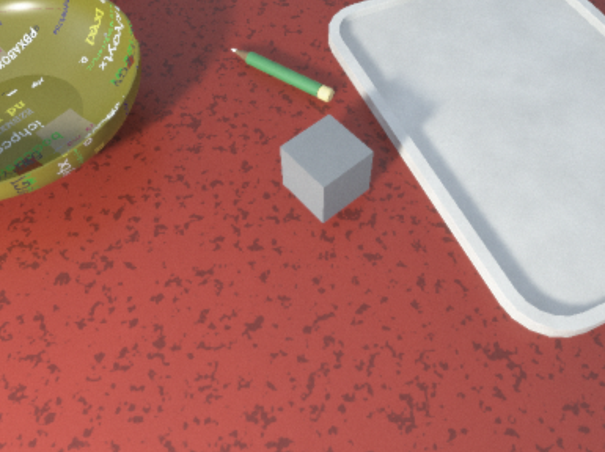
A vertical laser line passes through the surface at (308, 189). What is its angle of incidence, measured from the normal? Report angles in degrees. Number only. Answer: 90
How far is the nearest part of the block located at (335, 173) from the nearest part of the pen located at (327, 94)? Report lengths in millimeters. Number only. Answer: 42
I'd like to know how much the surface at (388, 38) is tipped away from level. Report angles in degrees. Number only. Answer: 0
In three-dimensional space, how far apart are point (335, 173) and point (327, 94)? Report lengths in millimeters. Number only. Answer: 91
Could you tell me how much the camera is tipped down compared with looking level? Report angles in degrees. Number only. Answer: 59
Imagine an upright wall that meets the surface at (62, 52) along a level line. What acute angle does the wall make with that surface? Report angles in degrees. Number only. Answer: 64
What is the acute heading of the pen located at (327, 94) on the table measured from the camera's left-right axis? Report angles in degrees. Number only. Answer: 34
